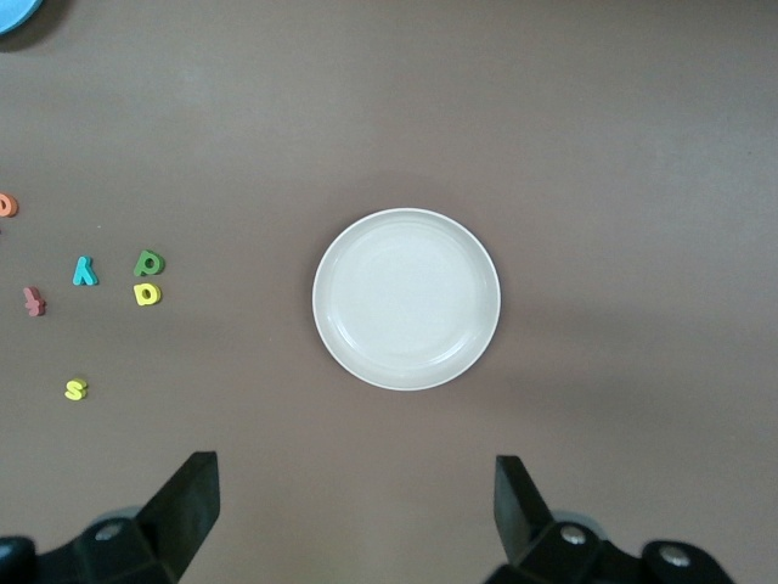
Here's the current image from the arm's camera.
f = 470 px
**Question:** on the wrist cam picture how far up or down is the plate at [406, 285] from where the fingers aim
**Answer:** 0.028 m up

**Question:** what's the side-to-side gap from the fingers to the plate at [406, 285]
**Answer:** 0.030 m to the right

**Question:** How far forward is the plate at [406, 285], measured from the fingertips along where the gripper points?
**Answer:** 0.357 m

